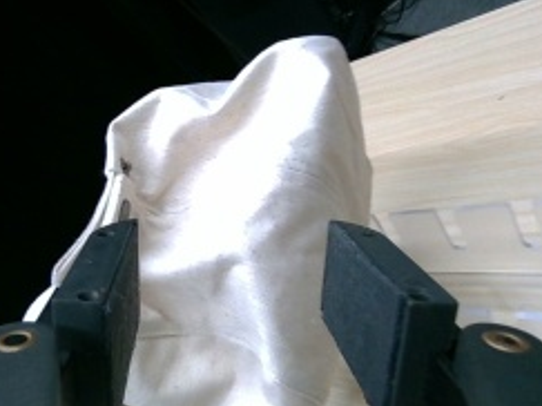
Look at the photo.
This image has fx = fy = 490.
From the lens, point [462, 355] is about 7.2 centimetres away.
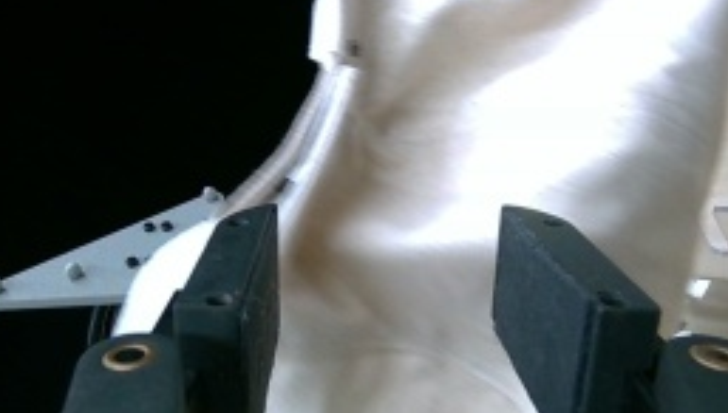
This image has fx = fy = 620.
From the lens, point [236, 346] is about 7.3 centimetres away.
